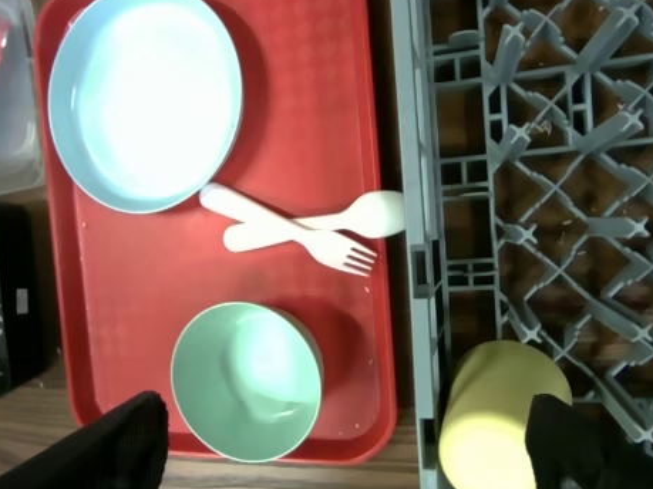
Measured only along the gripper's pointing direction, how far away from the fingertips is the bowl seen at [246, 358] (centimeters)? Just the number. 23.4
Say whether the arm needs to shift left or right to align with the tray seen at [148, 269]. left
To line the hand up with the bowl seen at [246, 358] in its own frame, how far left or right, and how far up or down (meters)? 0.083 left, 0.170 down
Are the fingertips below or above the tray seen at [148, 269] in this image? below
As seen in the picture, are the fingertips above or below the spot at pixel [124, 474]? above
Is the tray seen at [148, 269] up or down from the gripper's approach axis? down
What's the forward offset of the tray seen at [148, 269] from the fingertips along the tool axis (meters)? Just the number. 0.285
